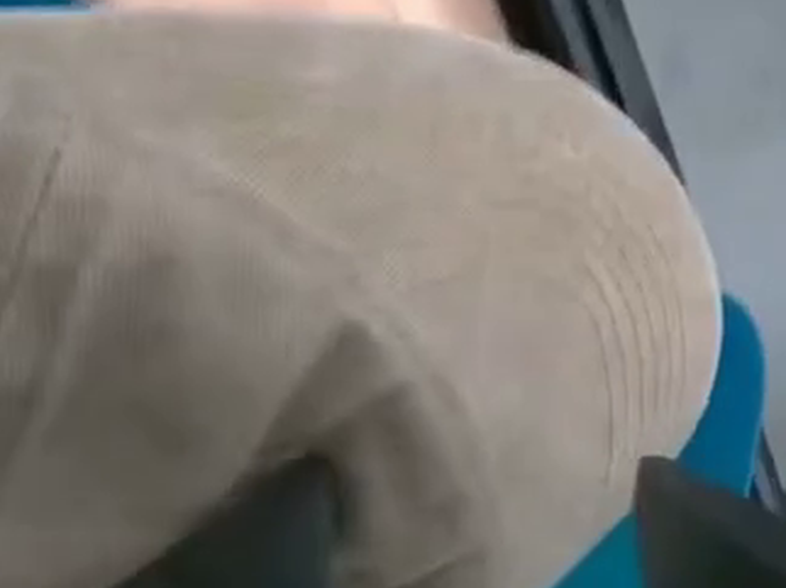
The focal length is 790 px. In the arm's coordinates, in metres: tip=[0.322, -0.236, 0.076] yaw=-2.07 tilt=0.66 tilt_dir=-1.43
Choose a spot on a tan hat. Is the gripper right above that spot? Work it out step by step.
Tan hat: at (130, 279)
Going straight down, the gripper lands at: (494, 488)
Offset right in the image ≈ -0.047 m
Offset up in the image ≈ 0.027 m
Image right, in the arm's axes = (cos(yaw), sin(yaw)) = (cos(-2.07), sin(-2.07)) = (-0.479, -0.878)
Image up, in the arm's axes = (-sin(yaw), cos(yaw)) = (0.878, -0.479)
Move = offset right * image right + offset up * image up = -0.047 * (-0.479, -0.878) + 0.027 * (0.878, -0.479) = (0.046, 0.028) m
Target = tip + move = (0.322, -0.236) + (0.046, 0.028) = (0.368, -0.208) m
Length of the move = sqrt(0.046^2 + 0.028^2) = 0.054 m
Lined up (within 0.02 m)? 0.054 >= 0.02, so no
